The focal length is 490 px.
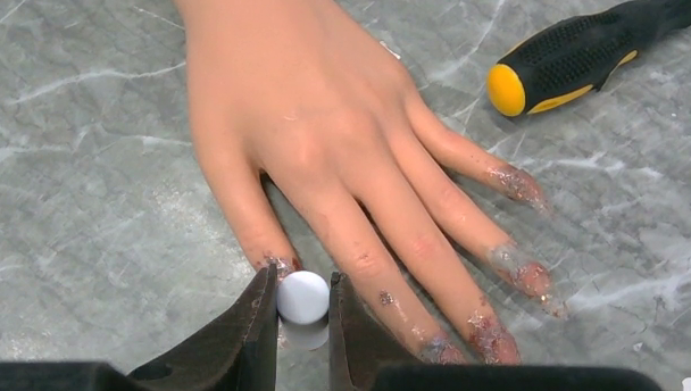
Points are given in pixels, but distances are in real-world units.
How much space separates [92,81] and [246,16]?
81 millimetres

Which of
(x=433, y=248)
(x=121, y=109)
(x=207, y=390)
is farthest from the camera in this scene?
(x=121, y=109)

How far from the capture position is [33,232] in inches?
7.50

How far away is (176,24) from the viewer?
217 millimetres

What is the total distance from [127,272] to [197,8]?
0.103 metres

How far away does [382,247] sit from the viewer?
17.4 centimetres

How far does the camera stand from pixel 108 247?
190mm

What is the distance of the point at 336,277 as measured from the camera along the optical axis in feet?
0.444

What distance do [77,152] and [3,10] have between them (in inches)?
3.09

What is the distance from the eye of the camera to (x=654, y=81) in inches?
8.61

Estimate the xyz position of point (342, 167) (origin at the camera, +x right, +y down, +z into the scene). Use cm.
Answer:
(-0.1, -0.9, 17.2)

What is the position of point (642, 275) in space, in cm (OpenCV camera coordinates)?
(11.7, 3.2, 19.6)

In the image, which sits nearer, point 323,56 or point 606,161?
point 323,56

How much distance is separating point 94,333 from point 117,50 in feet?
0.393

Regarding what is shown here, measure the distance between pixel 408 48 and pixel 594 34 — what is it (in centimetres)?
7.2

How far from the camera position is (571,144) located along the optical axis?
0.209 metres

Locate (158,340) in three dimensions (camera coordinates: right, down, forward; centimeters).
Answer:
(-7.1, 5.5, 18.2)

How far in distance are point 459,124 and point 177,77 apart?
12.1 cm

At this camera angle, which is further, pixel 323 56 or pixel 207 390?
pixel 323 56

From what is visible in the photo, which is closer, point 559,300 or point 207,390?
point 207,390

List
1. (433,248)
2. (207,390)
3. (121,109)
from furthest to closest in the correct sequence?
(121,109), (433,248), (207,390)

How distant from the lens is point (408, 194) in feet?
0.583

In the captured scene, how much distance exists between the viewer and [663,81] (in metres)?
0.219
